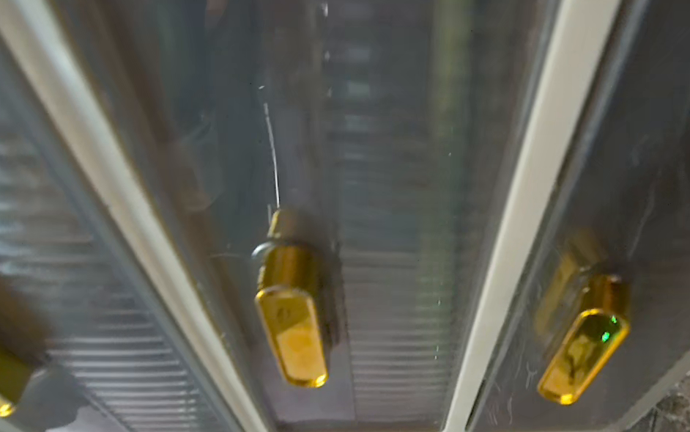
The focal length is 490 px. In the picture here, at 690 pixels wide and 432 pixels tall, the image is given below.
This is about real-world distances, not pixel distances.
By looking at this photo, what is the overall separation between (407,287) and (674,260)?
0.194 feet

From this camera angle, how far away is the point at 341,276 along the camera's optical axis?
0.111 metres

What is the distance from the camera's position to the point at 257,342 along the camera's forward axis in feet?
0.441

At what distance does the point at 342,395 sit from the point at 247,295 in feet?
0.187

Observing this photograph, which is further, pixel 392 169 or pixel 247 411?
pixel 247 411

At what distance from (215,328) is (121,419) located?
68mm

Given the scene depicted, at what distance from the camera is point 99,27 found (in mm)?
76

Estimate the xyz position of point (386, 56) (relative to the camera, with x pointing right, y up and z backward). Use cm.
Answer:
(0.6, 2.1, -7.1)

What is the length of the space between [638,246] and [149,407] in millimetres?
147

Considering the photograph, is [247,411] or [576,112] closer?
[576,112]

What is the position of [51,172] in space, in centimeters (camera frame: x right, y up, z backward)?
(-4.5, 0.7, -9.6)

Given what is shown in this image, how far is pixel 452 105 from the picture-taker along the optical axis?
75 mm

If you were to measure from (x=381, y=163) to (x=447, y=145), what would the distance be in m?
0.012

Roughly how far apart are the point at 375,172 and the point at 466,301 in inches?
1.68

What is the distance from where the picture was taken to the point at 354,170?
8.8 cm

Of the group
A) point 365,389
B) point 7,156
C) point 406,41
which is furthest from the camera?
point 365,389

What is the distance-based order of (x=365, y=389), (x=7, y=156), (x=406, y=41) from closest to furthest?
(x=406, y=41), (x=7, y=156), (x=365, y=389)

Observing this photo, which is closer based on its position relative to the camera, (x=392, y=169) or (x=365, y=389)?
(x=392, y=169)

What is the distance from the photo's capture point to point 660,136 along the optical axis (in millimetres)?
70

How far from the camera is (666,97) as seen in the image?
66mm

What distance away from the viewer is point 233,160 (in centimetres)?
9.0

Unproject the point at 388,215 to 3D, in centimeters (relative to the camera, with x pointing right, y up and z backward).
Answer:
(0.9, 0.0, -9.5)

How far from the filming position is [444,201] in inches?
3.52
